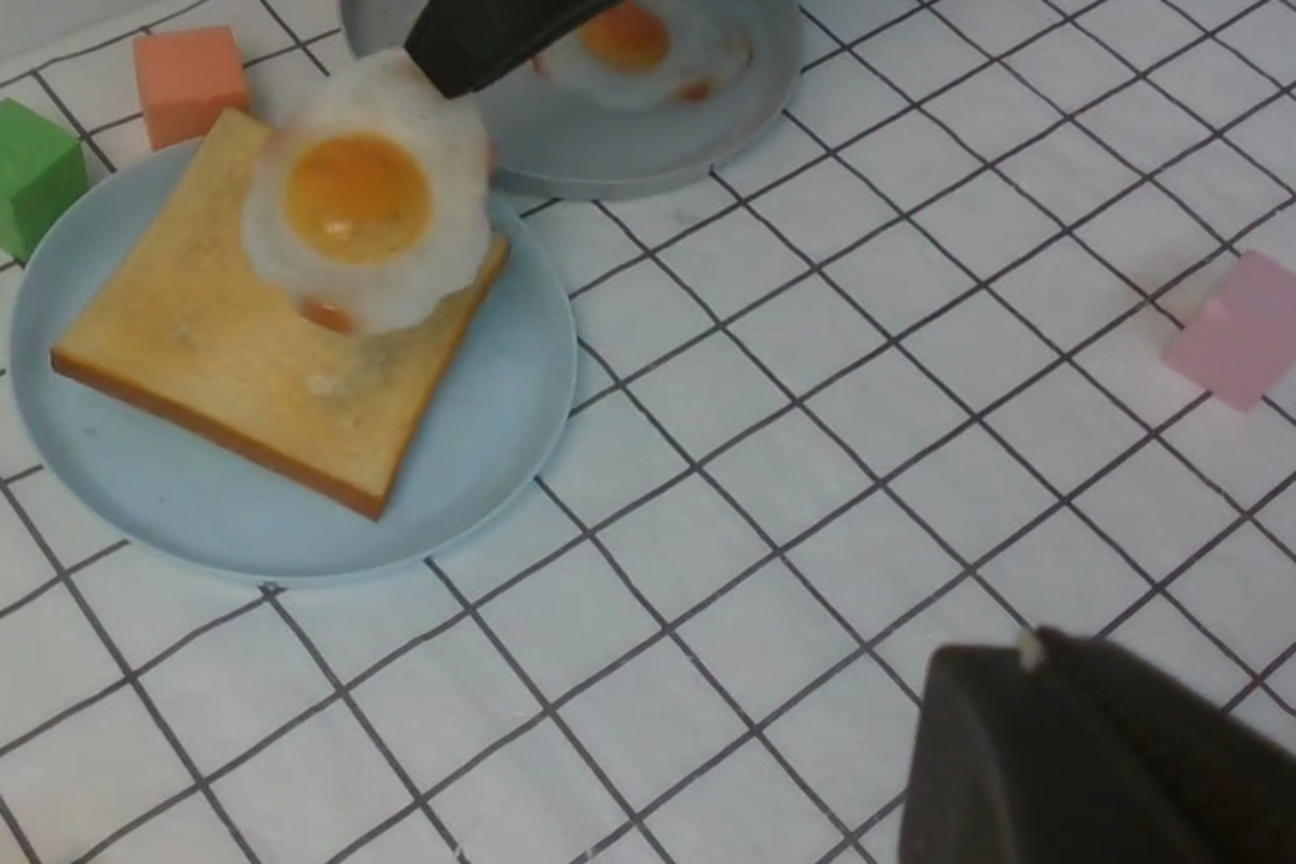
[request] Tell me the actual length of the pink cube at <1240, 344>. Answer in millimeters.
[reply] 49 mm.
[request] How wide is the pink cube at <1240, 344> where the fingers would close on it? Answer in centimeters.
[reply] 3.4 cm.
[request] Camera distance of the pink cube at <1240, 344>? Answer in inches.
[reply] 21.1 in.
